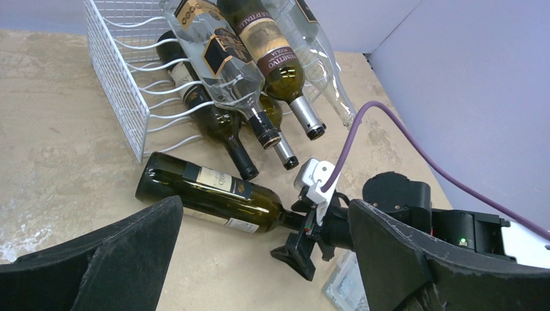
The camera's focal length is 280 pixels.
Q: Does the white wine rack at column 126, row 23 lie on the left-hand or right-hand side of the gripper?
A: left
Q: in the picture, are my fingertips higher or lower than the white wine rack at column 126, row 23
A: lower
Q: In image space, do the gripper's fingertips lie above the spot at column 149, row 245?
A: yes
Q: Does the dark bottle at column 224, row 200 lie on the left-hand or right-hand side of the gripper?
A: left
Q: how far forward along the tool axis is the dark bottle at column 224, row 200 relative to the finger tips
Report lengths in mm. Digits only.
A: 135
